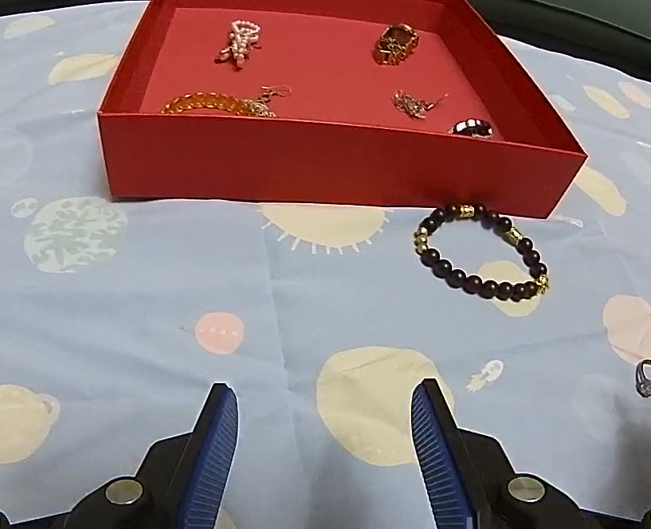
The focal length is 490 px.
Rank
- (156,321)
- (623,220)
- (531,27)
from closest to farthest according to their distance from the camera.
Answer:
(156,321) → (623,220) → (531,27)

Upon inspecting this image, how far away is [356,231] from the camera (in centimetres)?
23.3

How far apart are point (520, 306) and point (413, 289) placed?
54mm

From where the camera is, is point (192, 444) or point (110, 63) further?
point (110, 63)

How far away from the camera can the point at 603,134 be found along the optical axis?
354 millimetres

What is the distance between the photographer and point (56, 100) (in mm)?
266

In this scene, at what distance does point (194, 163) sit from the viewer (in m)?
0.211

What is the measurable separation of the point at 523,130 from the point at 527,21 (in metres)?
0.807

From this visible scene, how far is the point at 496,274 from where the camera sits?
23.2cm

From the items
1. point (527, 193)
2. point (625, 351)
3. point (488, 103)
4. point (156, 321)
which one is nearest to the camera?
point (156, 321)

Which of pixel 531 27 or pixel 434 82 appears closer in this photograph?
pixel 434 82

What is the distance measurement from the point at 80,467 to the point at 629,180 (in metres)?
0.380

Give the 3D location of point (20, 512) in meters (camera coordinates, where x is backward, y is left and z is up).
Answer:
(-0.129, 0.104, -0.084)

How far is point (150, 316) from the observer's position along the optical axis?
0.187 m

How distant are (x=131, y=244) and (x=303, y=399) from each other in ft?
0.337

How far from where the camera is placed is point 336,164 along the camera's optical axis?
221 millimetres

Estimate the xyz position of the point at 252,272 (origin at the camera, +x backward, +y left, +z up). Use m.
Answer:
(-0.209, 0.031, -0.004)

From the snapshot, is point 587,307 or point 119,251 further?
point 587,307

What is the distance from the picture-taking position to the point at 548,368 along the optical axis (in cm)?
20.2

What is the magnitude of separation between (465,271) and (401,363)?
0.063 meters

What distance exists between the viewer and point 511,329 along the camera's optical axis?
21.2 cm

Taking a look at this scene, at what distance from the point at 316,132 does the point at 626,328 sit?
0.186 m

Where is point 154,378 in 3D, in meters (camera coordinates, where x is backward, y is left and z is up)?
(-0.171, 0.063, -0.042)
